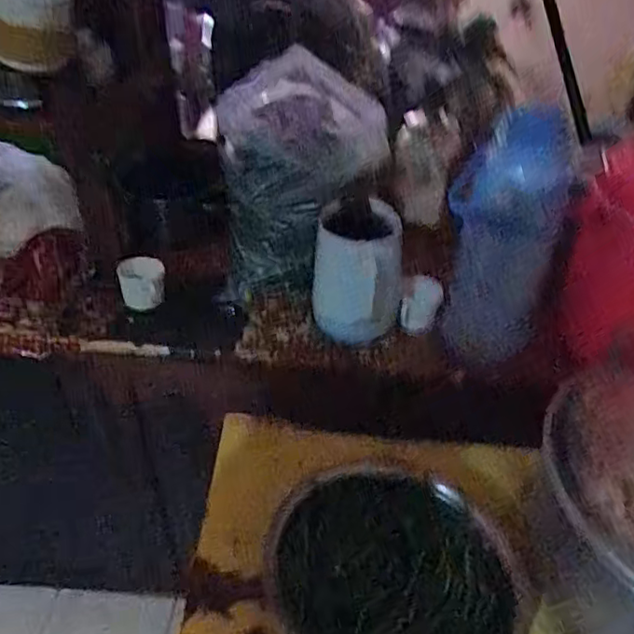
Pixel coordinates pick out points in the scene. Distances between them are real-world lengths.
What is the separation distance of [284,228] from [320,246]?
118mm

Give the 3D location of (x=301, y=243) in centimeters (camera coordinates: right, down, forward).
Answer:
(-2.6, -12.3, 103.4)

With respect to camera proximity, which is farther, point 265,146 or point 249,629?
point 265,146

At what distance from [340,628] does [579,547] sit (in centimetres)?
31.3

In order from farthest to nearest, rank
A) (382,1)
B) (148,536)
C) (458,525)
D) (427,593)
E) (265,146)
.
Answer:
(382,1)
(148,536)
(265,146)
(458,525)
(427,593)

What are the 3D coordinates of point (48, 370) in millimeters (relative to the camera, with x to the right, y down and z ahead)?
(-443, 88, 1013)

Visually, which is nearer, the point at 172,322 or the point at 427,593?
the point at 427,593

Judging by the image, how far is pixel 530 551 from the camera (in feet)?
2.574

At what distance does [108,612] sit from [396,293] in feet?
2.253

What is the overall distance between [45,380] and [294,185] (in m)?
0.526

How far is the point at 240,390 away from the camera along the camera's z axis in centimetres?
107.6

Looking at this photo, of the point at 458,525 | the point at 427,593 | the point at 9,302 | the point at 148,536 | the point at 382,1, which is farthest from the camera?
the point at 382,1

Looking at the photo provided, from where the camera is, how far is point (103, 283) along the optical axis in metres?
1.084

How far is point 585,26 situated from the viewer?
112.7 cm

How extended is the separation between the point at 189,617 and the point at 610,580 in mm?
518

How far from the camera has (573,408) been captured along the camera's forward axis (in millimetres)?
756

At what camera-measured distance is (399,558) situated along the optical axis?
2.375 feet

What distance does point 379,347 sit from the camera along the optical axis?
39.88 inches

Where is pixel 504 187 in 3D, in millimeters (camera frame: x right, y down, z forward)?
(263, -181, 862)

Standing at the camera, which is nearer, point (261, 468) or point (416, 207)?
point (261, 468)

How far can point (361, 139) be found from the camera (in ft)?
3.320

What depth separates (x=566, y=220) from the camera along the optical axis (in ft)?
2.892

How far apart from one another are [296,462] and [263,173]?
1.491 ft
